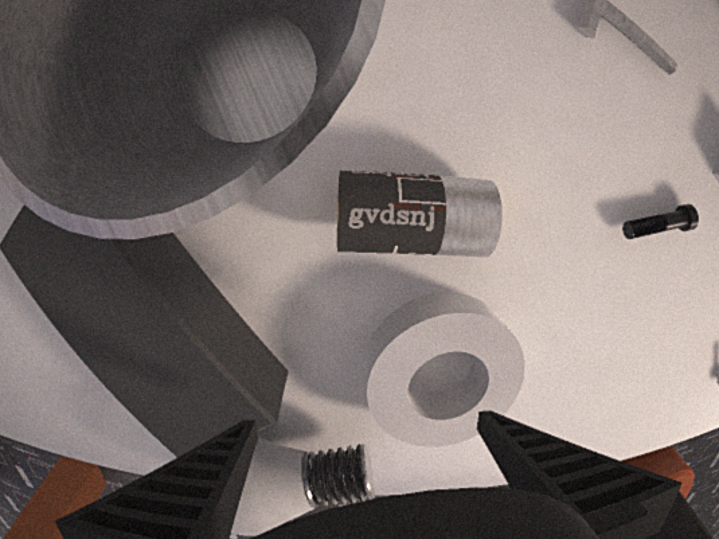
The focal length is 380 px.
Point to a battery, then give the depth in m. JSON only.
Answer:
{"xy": [417, 214], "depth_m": 0.108}

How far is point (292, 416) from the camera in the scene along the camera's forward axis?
0.525 feet

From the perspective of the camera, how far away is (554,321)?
151mm

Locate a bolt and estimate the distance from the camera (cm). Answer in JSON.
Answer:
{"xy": [663, 222], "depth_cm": 12.9}

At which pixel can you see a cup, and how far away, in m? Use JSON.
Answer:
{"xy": [161, 79], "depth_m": 0.100}

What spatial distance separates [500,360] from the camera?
0.437 ft

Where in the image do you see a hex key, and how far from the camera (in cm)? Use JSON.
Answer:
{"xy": [622, 26], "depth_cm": 10.6}

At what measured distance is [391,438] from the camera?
0.17 metres

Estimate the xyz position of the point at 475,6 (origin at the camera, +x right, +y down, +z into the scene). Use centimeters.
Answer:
(4.3, -9.5, 11.1)

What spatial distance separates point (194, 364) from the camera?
0.363 feet

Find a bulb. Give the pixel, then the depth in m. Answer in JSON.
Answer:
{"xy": [300, 484], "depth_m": 0.132}

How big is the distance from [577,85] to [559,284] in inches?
3.21

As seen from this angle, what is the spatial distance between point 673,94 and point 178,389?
9.41 inches

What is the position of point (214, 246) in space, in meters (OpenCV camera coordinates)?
(-0.054, -0.009, 0.134)

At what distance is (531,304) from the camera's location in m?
0.15

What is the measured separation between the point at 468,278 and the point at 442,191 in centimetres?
4.6

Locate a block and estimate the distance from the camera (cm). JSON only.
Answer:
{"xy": [149, 329], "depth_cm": 10.6}

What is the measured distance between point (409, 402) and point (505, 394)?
0.130 ft

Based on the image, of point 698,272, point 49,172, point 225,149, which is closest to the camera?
point 49,172

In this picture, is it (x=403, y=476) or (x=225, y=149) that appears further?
(x=403, y=476)

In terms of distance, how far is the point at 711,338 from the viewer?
0.16m

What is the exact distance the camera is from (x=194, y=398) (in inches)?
4.52
